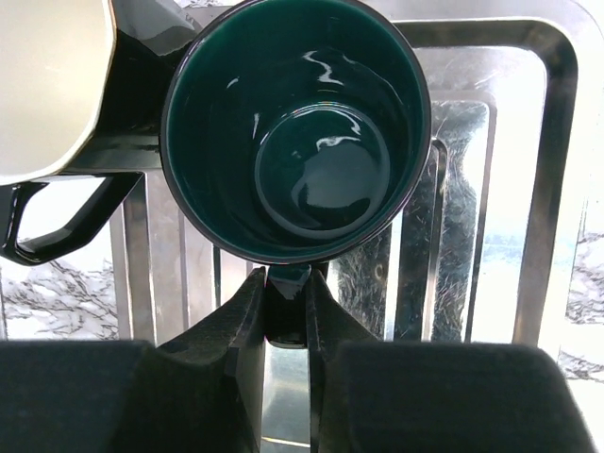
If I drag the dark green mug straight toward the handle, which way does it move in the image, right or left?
left
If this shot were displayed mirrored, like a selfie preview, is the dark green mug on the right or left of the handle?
left
